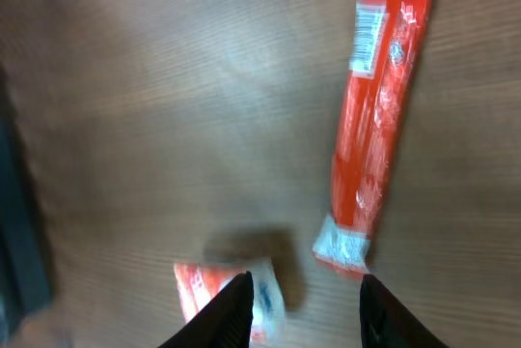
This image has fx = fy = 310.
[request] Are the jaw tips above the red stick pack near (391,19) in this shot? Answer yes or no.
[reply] No.
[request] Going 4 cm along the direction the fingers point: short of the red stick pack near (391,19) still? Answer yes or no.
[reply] Yes.
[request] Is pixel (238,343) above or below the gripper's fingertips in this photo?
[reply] Below.
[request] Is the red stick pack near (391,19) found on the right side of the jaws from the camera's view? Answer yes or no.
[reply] Yes.
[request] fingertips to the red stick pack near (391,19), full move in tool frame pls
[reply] 4.1 cm right; 7.6 cm up; 9.5 cm forward.
